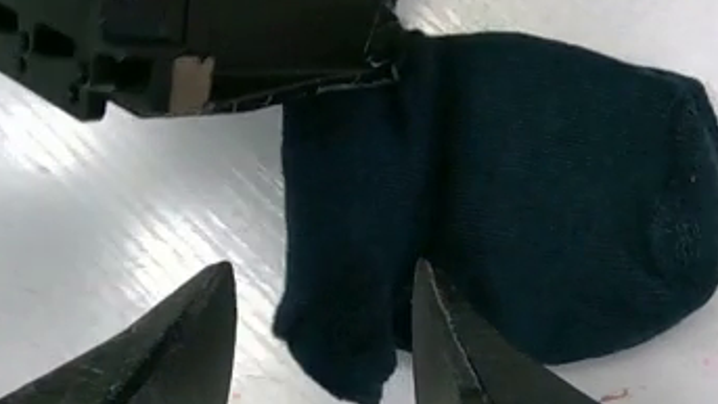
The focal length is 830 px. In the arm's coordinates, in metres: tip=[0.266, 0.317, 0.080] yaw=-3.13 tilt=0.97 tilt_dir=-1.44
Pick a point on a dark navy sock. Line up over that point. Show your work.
Dark navy sock: pixel (553, 170)
Going straight down, the gripper lands at: (369, 280)
Error right in the picture: about 0.044 m
Error up in the picture: about 0.026 m
Picture right, in the arm's axes = (cos(yaw), sin(yaw)) = (cos(-3.13), sin(-3.13)) = (-1.000, -0.012)
Picture up, in the arm's axes = (-sin(yaw), cos(yaw)) = (0.012, -1.000)
Move = error right * picture right + error up * picture up = 0.044 * (-1.000, -0.012) + 0.026 * (0.012, -1.000) = (-0.044, -0.027) m
Target = tip + move = (0.266, 0.317) + (-0.044, -0.027) = (0.222, 0.290) m
Distance to move = sqrt((-0.044)^2 + (-0.027)^2) = 0.052 m
Lined up before moving (within 0.02 m)? 0.052 >= 0.02, so no
